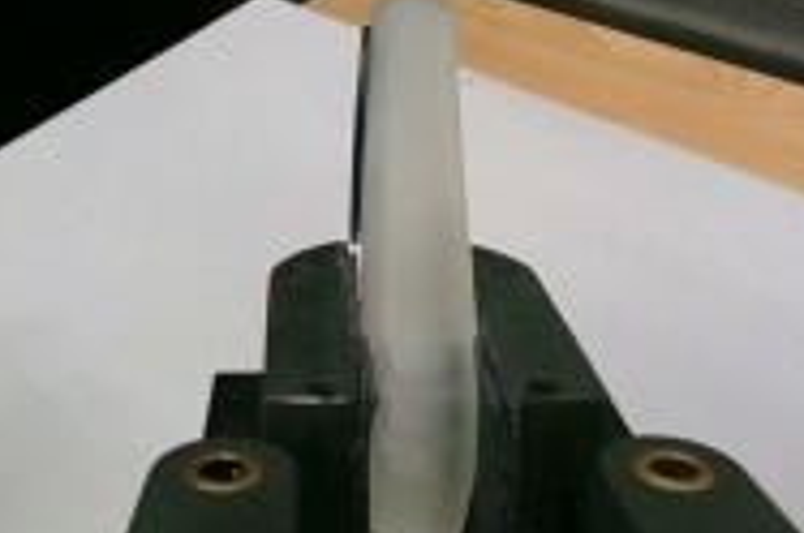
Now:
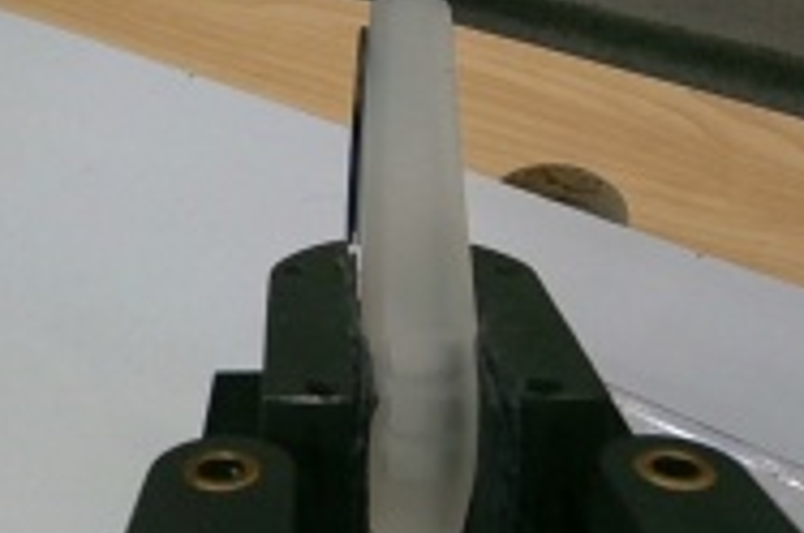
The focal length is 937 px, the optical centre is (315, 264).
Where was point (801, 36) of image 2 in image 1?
out of view
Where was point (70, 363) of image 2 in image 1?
out of view
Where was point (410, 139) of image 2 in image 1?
moved
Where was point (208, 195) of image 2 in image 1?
out of view
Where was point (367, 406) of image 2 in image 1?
on the gripper
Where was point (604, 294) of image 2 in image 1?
out of view
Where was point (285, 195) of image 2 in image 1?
out of view
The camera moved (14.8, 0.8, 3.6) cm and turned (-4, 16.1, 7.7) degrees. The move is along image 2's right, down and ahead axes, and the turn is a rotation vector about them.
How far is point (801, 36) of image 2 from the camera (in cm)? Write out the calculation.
Same point in image 1: out of view, so can't triangulate
Depth by eye ≈ 128.5 cm
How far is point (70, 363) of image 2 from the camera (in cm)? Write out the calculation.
Same point in image 1: out of view, so can't triangulate
Depth by eye ≈ 28.4 cm
